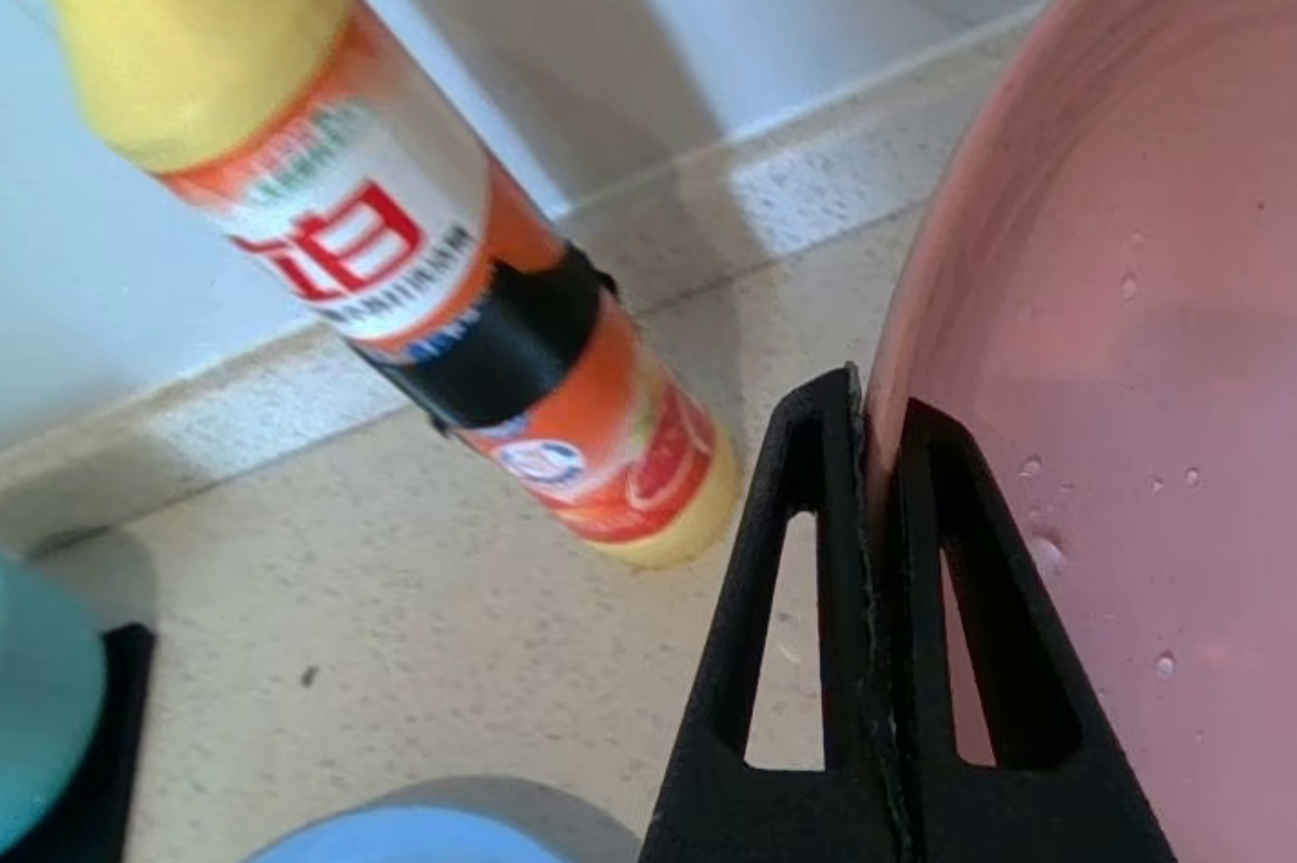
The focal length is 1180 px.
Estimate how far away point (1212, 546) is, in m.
0.178
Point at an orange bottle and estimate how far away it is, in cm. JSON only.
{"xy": [254, 87], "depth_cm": 21.6}
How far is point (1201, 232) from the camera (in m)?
0.171
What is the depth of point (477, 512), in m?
0.410
